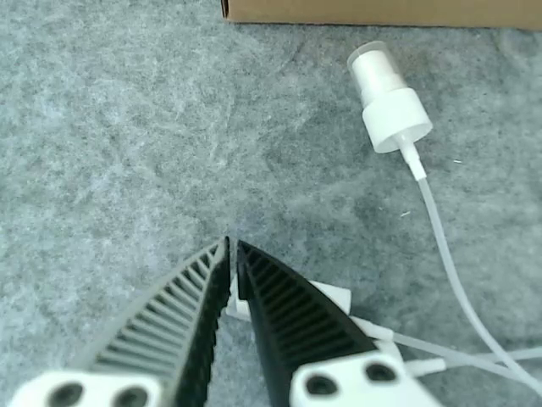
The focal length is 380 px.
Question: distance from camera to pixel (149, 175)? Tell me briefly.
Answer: 18.4 cm from the camera.

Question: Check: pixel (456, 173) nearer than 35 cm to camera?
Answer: yes

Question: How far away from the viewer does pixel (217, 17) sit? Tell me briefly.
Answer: Maybe 20.0 cm.

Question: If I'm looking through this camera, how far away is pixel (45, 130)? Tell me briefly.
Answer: Close to 18.9 cm.

